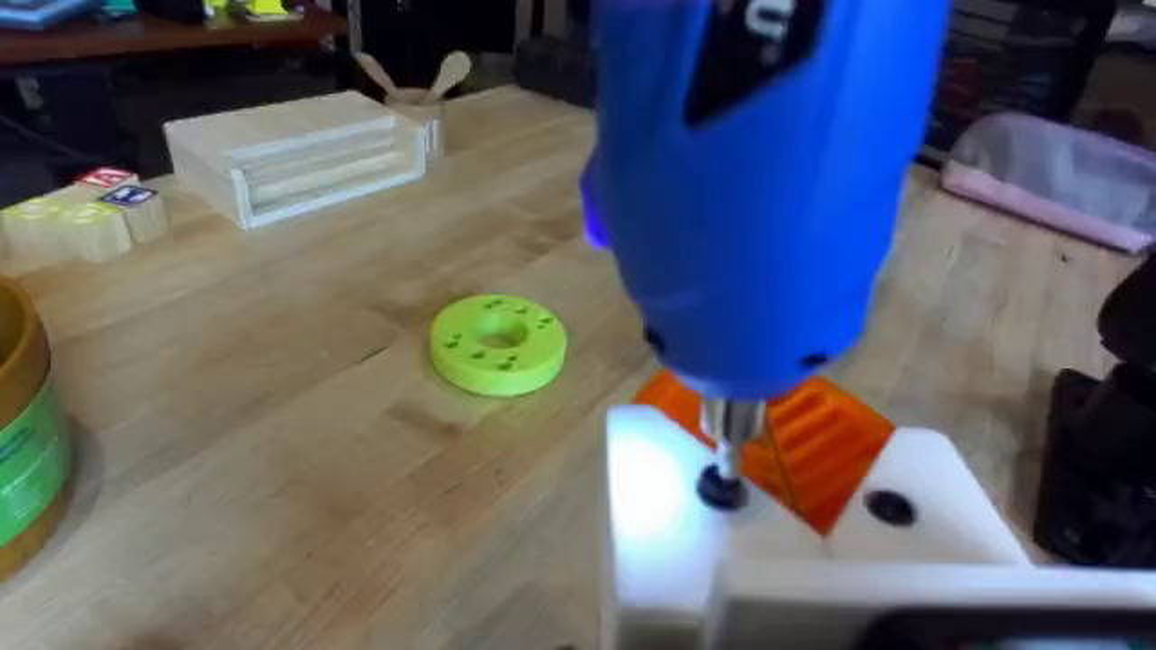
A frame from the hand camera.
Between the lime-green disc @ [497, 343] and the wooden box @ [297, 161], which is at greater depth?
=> wooden box
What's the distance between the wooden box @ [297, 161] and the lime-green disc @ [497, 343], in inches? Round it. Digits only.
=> 11
